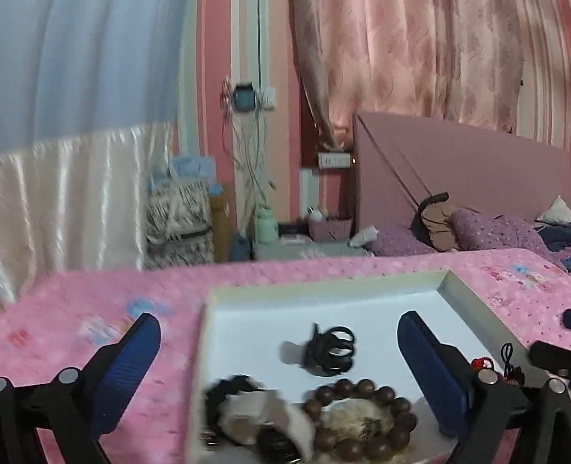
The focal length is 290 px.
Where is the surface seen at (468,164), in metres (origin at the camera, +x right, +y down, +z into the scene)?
(0.940, -0.344, 1.244)

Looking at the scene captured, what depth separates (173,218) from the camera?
2.672 ft

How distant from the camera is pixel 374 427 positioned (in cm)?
17.6

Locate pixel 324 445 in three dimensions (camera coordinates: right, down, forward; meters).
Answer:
(0.028, 0.147, 0.159)

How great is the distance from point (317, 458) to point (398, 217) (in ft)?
3.979

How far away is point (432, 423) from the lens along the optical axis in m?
0.186

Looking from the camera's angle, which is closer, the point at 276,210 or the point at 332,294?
the point at 332,294

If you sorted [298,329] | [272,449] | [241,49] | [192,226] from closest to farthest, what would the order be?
[272,449], [298,329], [192,226], [241,49]

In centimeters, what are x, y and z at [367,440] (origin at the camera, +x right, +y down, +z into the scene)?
(5.9, 14.6, 16.0)

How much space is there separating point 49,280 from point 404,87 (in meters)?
1.450

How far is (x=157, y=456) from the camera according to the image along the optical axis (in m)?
0.159

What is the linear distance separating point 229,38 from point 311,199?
818 mm

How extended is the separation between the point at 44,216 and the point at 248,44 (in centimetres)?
103.3

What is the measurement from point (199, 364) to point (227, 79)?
1161 mm

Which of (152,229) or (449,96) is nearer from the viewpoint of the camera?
(152,229)

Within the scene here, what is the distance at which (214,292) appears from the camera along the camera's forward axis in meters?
0.330

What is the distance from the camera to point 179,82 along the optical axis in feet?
3.484

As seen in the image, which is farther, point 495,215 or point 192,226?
point 495,215

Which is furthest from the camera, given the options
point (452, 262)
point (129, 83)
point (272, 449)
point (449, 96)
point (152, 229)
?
point (449, 96)

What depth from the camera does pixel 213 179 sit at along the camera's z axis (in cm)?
118.7

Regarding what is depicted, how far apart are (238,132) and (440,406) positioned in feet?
4.053

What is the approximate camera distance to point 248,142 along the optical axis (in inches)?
47.22

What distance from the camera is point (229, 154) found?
1.210 metres
